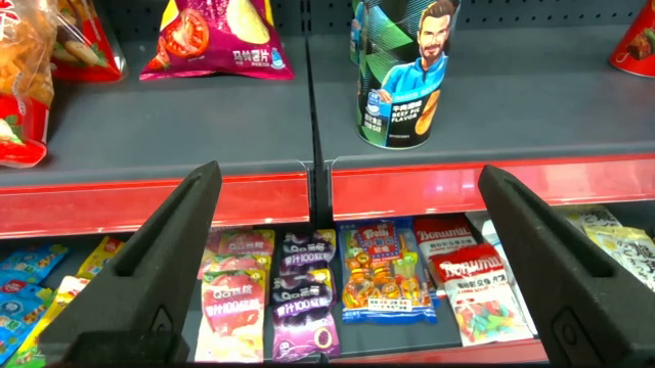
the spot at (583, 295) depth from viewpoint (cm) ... 7.4
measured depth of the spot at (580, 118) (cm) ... 31.0
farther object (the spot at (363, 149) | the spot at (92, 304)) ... spot at (363, 149)
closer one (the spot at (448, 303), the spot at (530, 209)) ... spot at (530, 209)
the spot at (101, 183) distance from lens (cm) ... 25.4
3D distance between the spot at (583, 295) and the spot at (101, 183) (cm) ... 29.4
